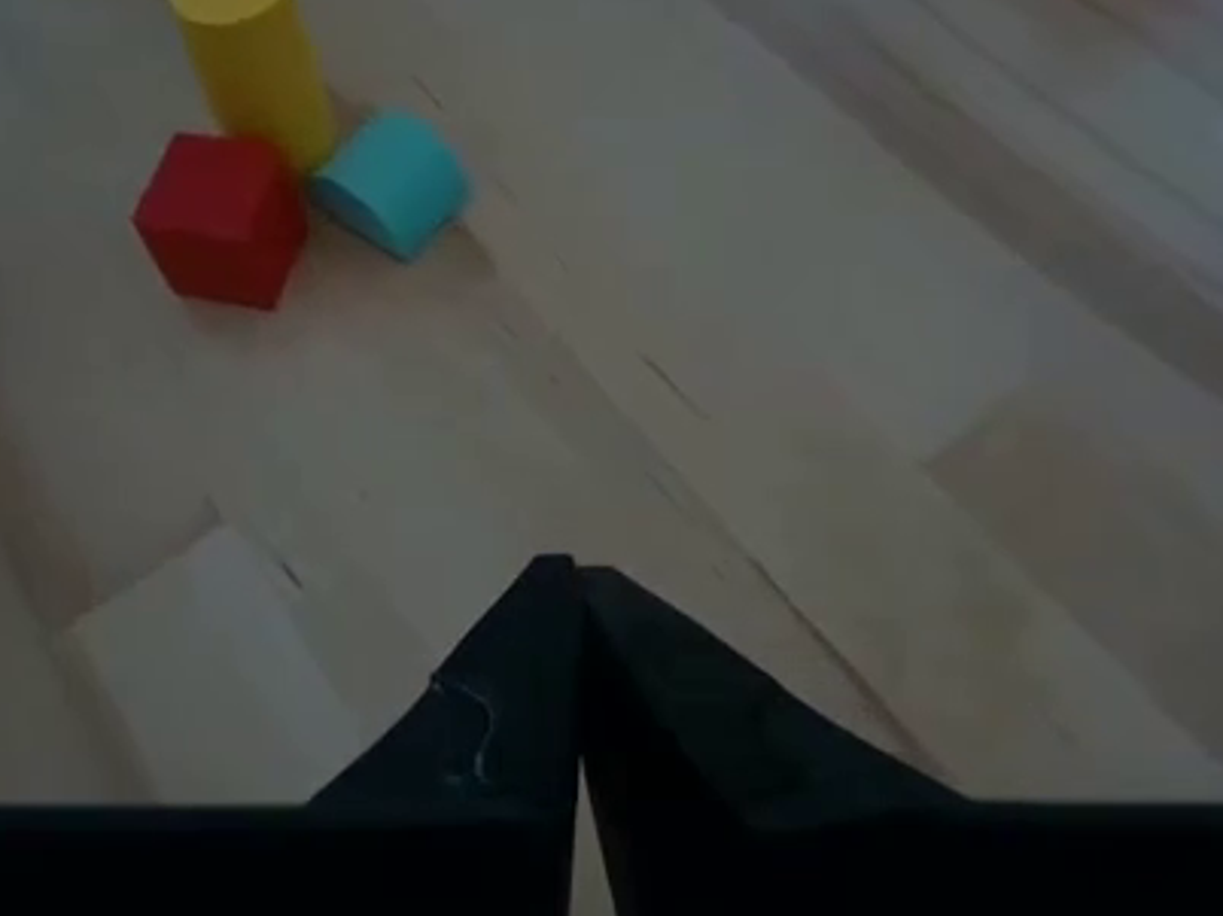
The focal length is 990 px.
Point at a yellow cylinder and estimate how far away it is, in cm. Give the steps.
Location: (238, 34)
Endpoints: (200, 77), (313, 40)
Apparent size = √((313 - 200)² + (77 - 40)²) = 119 px
True size ≈ 2.9 cm
Depth = focal length · true size / apparent size = 990 · 2.9 / 119 = 24.1 cm
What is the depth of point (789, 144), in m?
0.278
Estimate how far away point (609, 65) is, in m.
0.295
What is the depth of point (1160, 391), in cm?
24.0
